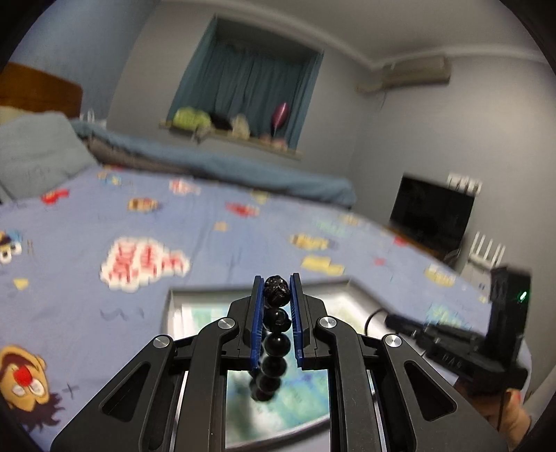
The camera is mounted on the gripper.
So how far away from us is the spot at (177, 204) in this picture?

61 cm.

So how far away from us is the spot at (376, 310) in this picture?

29 cm.

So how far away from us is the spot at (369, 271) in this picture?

50 cm.

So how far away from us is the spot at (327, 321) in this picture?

8 cm.

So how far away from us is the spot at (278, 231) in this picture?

62 cm.

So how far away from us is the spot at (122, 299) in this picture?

21 cm.

